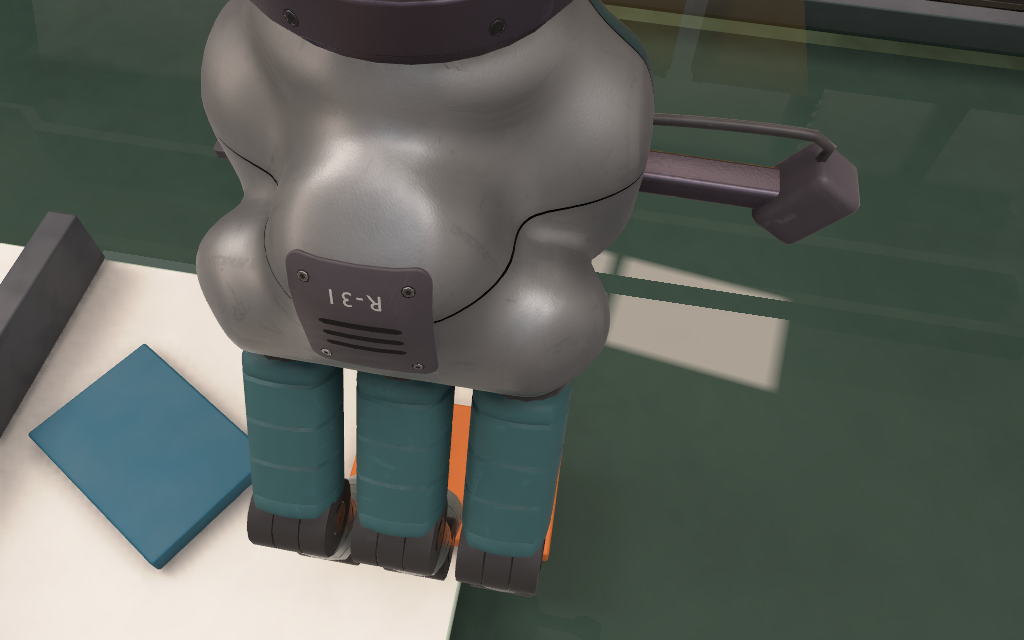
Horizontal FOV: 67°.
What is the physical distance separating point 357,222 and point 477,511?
116 mm

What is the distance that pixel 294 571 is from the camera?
466mm

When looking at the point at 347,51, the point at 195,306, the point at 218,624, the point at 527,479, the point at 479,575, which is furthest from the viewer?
the point at 195,306

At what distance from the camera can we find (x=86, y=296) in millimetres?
570

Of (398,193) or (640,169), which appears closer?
(398,193)

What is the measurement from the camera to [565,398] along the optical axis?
9.21 inches

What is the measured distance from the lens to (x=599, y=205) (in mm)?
206

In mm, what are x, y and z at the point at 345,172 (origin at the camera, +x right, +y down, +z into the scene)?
(-37, -33, 171)

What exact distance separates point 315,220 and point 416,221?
0.89 inches

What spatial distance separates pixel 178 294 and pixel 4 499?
0.173m

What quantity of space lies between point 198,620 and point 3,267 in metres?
0.322

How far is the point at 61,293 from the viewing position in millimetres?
542

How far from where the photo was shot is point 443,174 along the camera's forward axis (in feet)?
0.572

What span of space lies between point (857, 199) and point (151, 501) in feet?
1.421

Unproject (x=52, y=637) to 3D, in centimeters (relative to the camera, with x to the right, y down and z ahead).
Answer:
(-26.3, 18.2, 44.3)

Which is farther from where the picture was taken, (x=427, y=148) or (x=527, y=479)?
(x=527, y=479)

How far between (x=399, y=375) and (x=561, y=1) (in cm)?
10.2

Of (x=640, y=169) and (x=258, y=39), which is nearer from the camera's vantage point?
(x=258, y=39)

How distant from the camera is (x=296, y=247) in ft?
0.572

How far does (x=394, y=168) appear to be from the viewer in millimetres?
170

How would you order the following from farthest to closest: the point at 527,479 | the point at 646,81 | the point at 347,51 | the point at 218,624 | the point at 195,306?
the point at 195,306 > the point at 218,624 > the point at 527,479 > the point at 646,81 > the point at 347,51

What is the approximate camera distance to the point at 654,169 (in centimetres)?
22.3

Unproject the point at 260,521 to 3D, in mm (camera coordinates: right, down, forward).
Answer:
(-86, 69, 266)
